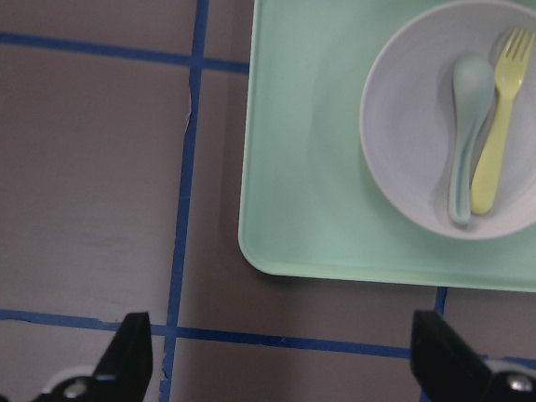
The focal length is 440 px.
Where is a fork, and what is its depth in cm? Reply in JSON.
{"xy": [511, 69], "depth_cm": 36.8}
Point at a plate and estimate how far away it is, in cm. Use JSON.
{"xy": [407, 123], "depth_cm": 37.4}
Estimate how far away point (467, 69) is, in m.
0.36
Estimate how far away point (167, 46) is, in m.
0.37
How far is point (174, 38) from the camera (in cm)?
36.6
